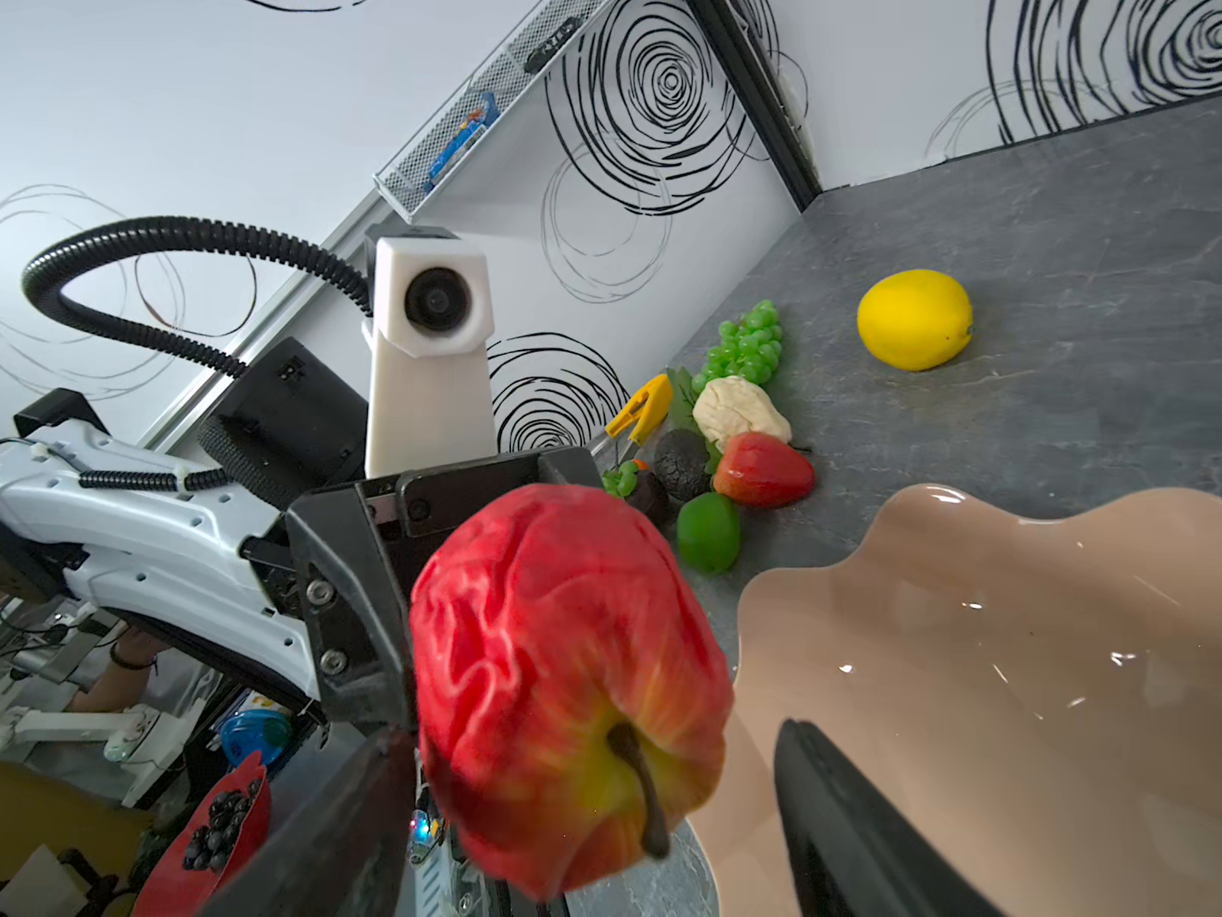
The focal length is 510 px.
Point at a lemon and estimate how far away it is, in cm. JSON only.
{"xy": [916, 316], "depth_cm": 37.4}
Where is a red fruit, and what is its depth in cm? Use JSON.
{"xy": [570, 660], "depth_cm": 8.0}
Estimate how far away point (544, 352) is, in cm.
74.2
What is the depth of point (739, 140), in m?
0.757
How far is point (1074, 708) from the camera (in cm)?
21.4
